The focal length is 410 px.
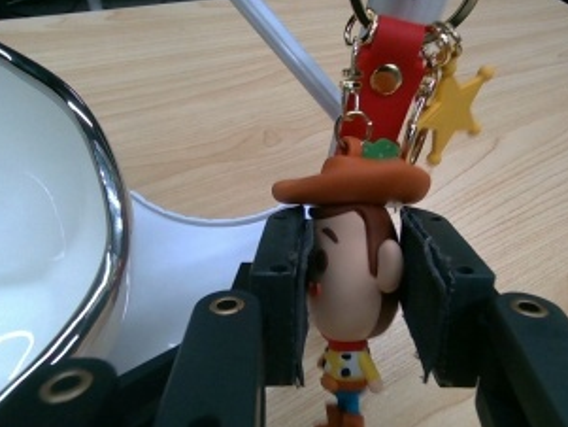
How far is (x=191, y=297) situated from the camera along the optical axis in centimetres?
16.3

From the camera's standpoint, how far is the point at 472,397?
0.16 metres

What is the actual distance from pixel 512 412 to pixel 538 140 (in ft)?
0.87

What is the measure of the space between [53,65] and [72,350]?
238mm

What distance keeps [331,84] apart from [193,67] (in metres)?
0.19

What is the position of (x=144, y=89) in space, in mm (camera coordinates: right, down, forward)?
(-87, -77, 264)

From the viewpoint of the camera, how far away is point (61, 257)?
0.506 ft

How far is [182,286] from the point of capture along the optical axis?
0.17 metres

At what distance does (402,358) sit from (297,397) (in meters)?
0.05

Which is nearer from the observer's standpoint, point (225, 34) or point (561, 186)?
point (561, 186)

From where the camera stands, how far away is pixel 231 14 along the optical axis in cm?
33.9

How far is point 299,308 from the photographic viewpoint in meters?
0.08

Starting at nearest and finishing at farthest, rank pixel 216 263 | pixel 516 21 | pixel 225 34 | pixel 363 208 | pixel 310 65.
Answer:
pixel 363 208 < pixel 310 65 < pixel 216 263 < pixel 225 34 < pixel 516 21

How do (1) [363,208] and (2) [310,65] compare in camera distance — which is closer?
(1) [363,208]

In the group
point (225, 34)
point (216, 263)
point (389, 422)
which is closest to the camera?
point (389, 422)

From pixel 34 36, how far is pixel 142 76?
8.3 centimetres

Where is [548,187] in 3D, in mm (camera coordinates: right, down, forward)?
(164, -16, 242)

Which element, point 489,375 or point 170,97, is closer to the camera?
point 489,375

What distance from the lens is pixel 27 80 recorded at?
12.0 centimetres

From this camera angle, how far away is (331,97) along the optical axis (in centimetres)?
12.7

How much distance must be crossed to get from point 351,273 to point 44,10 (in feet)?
6.03

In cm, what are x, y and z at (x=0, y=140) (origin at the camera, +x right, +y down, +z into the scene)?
(-8.8, -2.3, 13.4)

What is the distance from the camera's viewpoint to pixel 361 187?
0.313ft
